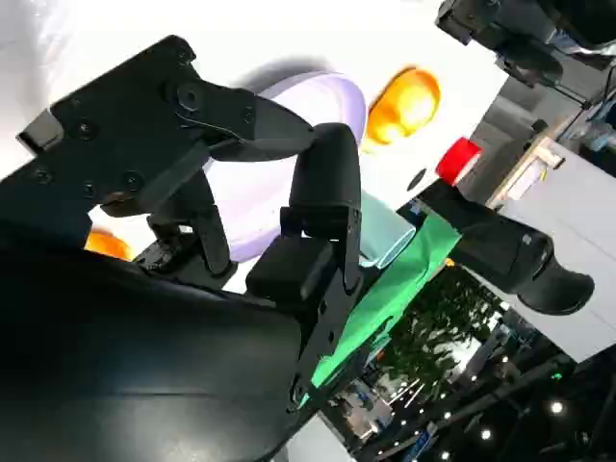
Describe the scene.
A black robotic gripper reaches over a white table holding a pale purple plate, shiny orange-yellow items and a light-coloured cup. A bright green piece of material and a red cap-like object are nearby, along with other black robot parts. The tilted background shows greenery and small lights in a large indoor space.
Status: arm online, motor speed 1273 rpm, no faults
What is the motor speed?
The motor speed is 1273 rpm.
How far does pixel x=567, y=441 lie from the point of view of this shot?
353 cm
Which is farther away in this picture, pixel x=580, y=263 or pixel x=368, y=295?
pixel x=580, y=263
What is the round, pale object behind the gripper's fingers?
A pale purple plate
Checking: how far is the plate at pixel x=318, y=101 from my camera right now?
31 cm
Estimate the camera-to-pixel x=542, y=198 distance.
224 cm
